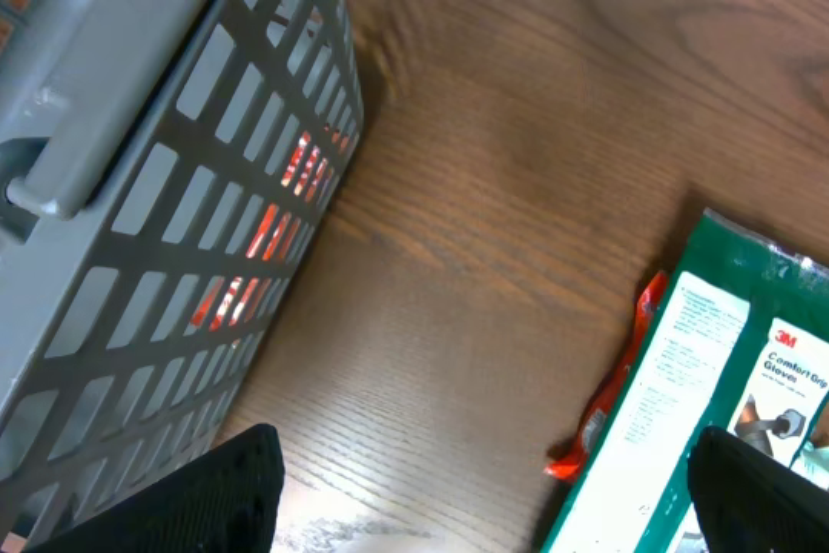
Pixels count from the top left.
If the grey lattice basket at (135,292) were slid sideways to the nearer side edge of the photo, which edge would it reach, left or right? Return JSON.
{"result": "left"}

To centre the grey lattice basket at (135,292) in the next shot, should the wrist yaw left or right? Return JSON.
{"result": "left"}

